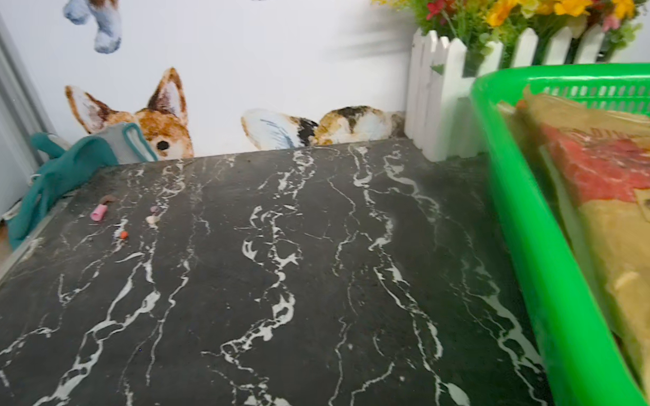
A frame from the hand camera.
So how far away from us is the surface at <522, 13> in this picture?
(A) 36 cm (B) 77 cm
(A) 36 cm
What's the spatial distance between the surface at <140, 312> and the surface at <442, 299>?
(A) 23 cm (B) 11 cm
(A) 23 cm
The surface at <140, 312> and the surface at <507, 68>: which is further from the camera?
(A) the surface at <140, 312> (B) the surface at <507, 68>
(B) the surface at <507, 68>
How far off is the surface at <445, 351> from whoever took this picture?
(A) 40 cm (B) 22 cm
(B) 22 cm
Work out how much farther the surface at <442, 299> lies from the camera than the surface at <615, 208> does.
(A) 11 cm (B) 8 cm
(B) 8 cm
